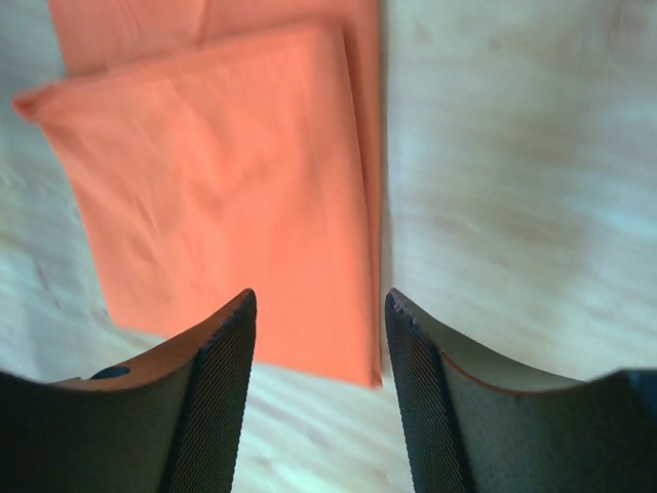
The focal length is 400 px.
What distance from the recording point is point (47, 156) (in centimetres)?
31.9

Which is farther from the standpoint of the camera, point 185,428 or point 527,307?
point 527,307

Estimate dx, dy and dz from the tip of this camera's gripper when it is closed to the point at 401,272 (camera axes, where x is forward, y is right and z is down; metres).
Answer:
(0.065, 0.043, -0.005)

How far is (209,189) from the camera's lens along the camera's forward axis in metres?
0.226

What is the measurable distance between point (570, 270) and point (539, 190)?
39mm

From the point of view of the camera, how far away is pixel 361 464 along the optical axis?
28.2 centimetres

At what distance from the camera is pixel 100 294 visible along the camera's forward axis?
0.356 metres

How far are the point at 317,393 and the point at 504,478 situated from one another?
0.230 meters

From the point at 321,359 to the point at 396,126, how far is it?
0.458 ft

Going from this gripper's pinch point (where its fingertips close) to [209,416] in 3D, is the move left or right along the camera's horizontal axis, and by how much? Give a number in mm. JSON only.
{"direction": "left", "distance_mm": 24}

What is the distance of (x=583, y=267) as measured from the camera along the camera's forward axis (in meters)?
0.174

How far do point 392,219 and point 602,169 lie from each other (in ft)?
0.301

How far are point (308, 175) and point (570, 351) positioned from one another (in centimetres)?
15.2

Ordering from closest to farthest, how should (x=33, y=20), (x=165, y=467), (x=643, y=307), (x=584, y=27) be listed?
1. (x=165, y=467)
2. (x=584, y=27)
3. (x=643, y=307)
4. (x=33, y=20)

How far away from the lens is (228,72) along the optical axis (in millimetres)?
192

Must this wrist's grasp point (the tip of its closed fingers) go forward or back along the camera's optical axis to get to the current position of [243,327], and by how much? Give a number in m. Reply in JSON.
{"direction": "back", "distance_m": 0.028}

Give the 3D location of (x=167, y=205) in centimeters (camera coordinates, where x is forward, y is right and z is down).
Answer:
(24.6, -9.7, -2.4)

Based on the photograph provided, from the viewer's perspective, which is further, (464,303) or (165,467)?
(464,303)

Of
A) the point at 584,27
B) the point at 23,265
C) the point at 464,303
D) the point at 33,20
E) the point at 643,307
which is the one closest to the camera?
the point at 584,27

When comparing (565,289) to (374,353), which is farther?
(374,353)

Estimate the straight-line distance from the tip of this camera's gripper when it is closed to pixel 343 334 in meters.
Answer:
0.082

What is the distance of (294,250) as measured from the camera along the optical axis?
0.217 m

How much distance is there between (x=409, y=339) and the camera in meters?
0.108

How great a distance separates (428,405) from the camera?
0.089 m

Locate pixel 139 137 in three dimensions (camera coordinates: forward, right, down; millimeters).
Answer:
(235, -110, -64)

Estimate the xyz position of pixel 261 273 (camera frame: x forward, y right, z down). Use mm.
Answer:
(233, -37, 17)

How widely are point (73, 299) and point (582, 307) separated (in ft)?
1.360
